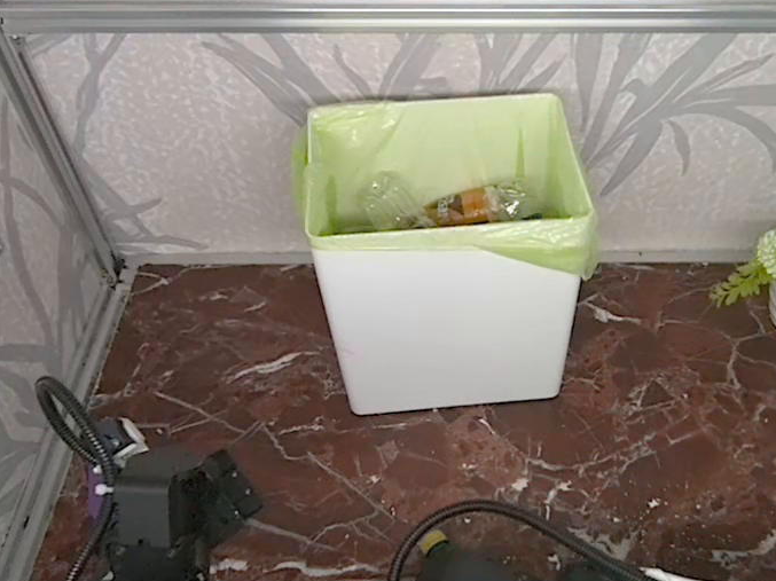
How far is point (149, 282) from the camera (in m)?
1.22
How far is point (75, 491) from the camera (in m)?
1.00
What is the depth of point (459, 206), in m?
1.03
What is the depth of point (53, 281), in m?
1.15
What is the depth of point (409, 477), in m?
1.01
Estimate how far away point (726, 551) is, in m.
0.95
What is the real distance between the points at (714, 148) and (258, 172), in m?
0.62
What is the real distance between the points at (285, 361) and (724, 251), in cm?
67.3
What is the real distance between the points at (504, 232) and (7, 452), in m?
0.68
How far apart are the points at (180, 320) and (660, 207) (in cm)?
70.2
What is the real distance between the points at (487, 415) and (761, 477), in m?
0.34
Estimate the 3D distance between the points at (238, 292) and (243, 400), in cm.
19.3
